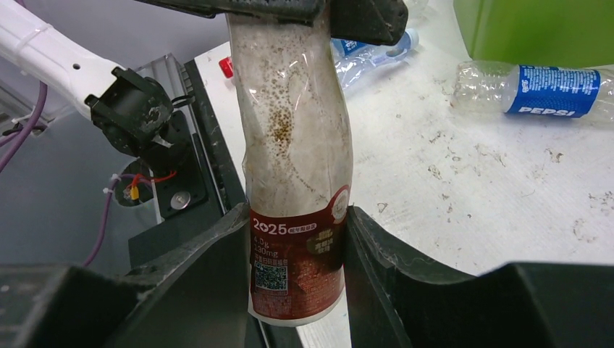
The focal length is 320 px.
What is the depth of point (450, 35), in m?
0.503
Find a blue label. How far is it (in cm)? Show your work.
Pixel: (557, 90)
Endpoints: (552, 114), (555, 67)
Apparent size = √((555 - 552)² + (114 - 67)²) = 47 px
Real size ≈ 5.2 cm
Depth = focal length × real size / apparent size = 320 × 5.2 / 47 = 35.4 cm
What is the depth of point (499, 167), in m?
0.367
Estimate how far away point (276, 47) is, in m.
0.101
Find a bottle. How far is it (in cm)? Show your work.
Pixel: (497, 86)
Endpoints: (532, 114), (536, 66)
Apparent size = √((536 - 532)² + (114 - 66)²) = 48 px
Real size ≈ 5.5 cm
Depth = focal length × real size / apparent size = 320 × 5.5 / 48 = 36.7 cm
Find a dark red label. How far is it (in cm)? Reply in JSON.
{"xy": [297, 242], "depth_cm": 11.7}
